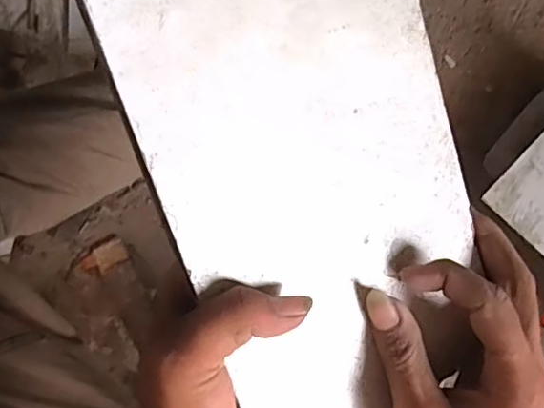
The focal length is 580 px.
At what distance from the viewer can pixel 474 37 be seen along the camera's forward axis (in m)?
0.780

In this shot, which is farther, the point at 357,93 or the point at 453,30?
the point at 453,30

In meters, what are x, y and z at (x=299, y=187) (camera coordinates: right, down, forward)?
(0.013, -0.008, 0.258)

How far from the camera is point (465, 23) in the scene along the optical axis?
30.93 inches

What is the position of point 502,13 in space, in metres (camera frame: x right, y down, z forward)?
(0.323, -0.267, 0.784)

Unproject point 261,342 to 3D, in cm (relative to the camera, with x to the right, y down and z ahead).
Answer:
(-0.4, 6.1, 25.8)

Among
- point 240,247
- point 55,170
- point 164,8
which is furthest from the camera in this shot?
point 55,170

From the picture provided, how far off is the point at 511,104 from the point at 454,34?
0.126 metres

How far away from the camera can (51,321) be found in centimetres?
45.9

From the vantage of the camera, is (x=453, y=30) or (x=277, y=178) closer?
(x=277, y=178)

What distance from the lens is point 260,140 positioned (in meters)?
0.248

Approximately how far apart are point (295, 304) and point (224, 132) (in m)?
0.078

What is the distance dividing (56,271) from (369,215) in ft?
1.894

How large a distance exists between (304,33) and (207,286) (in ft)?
0.380

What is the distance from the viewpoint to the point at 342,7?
255 mm

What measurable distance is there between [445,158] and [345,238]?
6.9 cm

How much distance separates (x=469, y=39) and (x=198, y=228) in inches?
26.11

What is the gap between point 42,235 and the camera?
765 millimetres

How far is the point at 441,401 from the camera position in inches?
10.42

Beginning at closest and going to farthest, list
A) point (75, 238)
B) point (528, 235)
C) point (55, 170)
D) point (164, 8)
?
point (164, 8) < point (55, 170) < point (528, 235) < point (75, 238)

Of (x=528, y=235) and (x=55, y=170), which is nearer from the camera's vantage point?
(x=55, y=170)

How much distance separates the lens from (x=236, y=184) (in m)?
0.246

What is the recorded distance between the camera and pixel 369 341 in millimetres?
281
